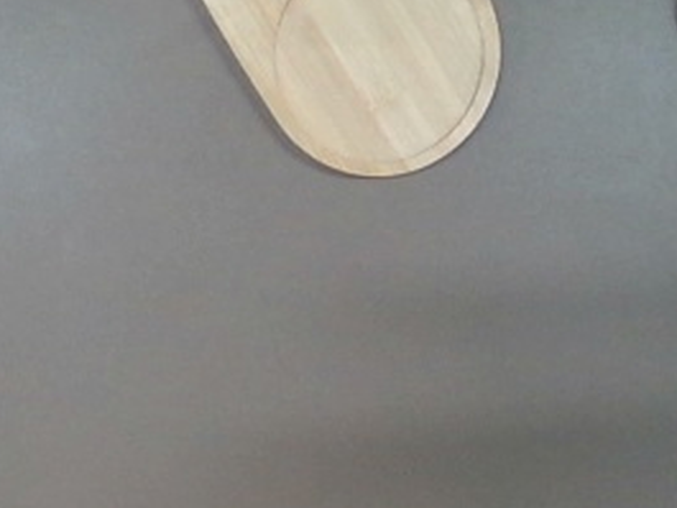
[request] In three-dimensional space, how far apart are the rack at (356, 8) and point (351, 353)?
A. 199 millimetres B. 108 millimetres
[reply] A.
[request] Where along the depth axis is the rack at (356, 8), counting from the camera?
A. 316 millimetres B. 586 millimetres
[reply] B.
[request] At what distance from the camera does point (335, 123) appear?
A. 295 millimetres B. 589 millimetres
[reply] B.
